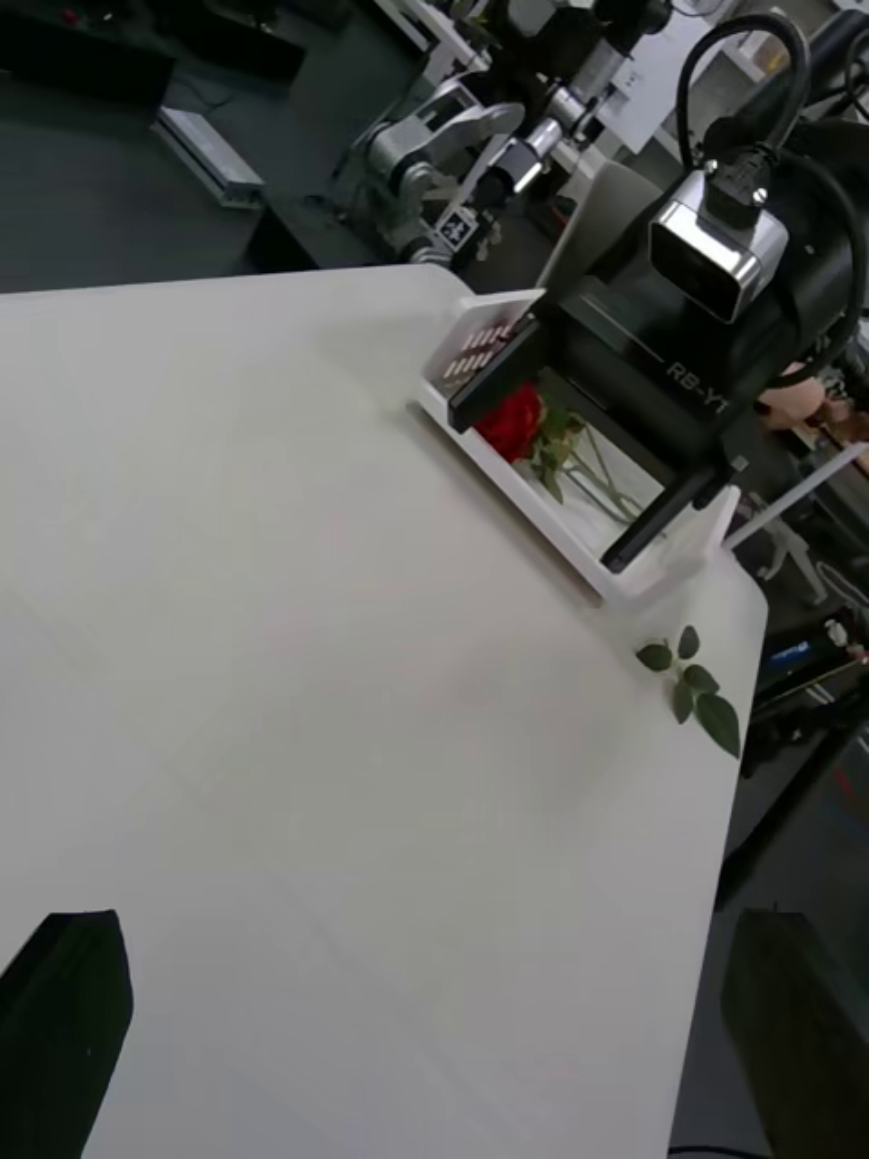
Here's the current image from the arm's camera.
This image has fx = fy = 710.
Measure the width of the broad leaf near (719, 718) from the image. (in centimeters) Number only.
6.3
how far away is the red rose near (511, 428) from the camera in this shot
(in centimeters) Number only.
77.9
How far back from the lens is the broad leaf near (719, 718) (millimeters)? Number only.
755
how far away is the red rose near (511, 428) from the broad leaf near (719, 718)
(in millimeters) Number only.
384
